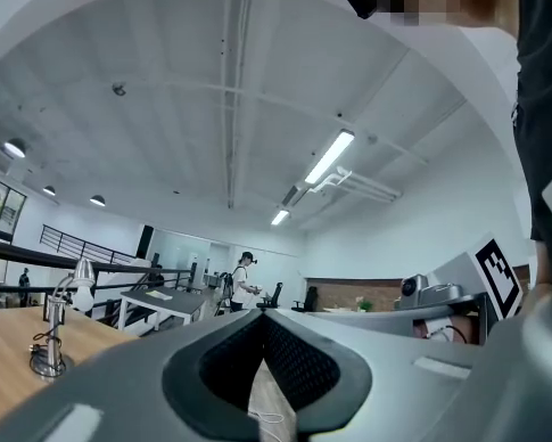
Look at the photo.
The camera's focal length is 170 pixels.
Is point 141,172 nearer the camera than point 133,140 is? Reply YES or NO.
NO
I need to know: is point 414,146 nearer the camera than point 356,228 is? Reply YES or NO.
YES
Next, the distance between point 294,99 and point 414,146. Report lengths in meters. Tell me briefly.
~1.92 m
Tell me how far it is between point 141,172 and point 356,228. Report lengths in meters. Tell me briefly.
Just about 6.20 m.
